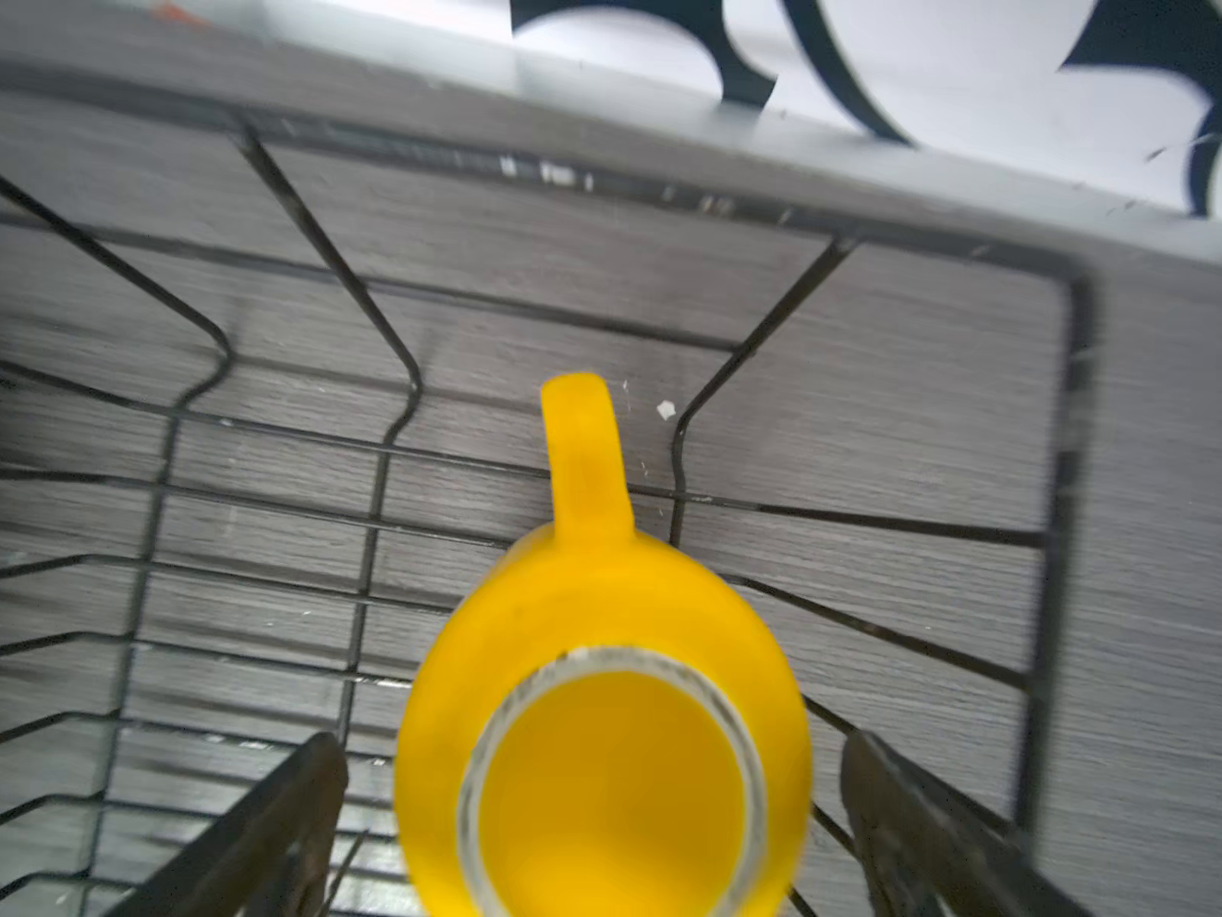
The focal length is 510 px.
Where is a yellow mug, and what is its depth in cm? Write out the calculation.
Pixel: (606, 750)
Endpoints: (434, 645), (777, 645)
Size in the image = 777 − 434 = 343 px
True size ≈ 6.3 cm
Depth = focal length × true size ÷ size in the image = 510 × 6.3 ÷ 343 = 9.4 cm
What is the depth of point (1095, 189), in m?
0.244
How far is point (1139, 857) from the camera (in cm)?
22.0
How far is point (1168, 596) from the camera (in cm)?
22.7
